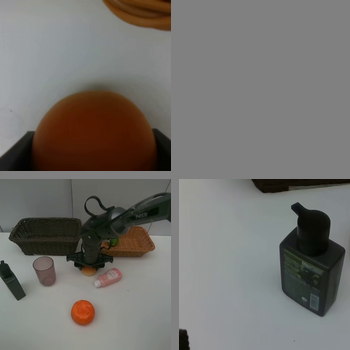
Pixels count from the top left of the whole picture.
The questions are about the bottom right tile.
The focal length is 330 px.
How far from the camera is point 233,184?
55.7cm

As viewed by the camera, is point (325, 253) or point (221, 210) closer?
point (325, 253)

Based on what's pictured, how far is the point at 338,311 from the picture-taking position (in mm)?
401

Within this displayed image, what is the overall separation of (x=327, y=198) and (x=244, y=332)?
257 millimetres

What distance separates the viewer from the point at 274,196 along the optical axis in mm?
535

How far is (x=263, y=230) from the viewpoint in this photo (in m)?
0.491

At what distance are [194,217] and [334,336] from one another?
0.278m

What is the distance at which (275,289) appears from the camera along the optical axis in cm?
42.8

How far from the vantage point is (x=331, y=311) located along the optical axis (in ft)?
1.320

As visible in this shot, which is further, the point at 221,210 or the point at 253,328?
the point at 221,210

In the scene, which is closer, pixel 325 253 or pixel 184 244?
pixel 325 253

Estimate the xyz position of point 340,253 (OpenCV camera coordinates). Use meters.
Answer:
(0.075, -0.011, 0.325)

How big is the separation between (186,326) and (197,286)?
0.057 metres

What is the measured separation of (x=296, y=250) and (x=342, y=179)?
9.86 inches

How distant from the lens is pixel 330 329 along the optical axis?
388mm

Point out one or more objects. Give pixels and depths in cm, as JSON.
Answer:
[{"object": "green bottle", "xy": [311, 268], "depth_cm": 32.8}]

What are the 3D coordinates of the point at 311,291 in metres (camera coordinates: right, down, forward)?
(0.052, 0.029, 0.362)

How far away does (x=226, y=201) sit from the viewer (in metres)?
0.535
